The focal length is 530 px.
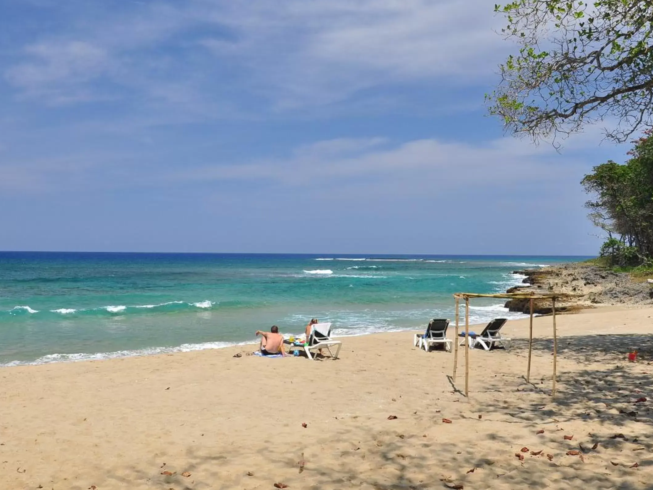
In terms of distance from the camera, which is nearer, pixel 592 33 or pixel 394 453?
pixel 394 453

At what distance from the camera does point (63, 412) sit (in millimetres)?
8315

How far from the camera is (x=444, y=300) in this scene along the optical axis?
32701 mm

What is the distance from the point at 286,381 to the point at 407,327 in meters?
11.3

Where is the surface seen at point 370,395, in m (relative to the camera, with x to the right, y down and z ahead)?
(0.75, 2.63, 9.36)

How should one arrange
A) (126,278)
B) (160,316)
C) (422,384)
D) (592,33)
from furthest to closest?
(126,278) → (160,316) → (422,384) → (592,33)

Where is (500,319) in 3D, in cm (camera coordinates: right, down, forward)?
(464, 200, 1461)

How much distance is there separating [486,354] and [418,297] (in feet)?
68.5

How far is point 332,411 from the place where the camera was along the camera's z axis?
27.4ft

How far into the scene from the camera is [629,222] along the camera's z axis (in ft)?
153

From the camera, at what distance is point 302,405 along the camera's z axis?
8.80 meters

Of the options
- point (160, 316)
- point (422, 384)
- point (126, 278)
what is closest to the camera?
point (422, 384)

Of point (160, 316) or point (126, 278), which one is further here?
point (126, 278)

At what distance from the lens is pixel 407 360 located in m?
12.9

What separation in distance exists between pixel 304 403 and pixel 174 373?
3806 mm

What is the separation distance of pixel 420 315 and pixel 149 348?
13.2m

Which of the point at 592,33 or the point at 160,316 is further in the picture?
the point at 160,316

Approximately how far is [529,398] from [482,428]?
2006 millimetres

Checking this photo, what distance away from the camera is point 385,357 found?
1329 cm

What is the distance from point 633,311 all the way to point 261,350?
1536 cm

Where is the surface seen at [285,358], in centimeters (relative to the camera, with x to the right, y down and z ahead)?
(-101, 279, 1296)

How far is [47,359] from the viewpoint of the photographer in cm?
1426

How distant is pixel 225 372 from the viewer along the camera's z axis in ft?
37.4
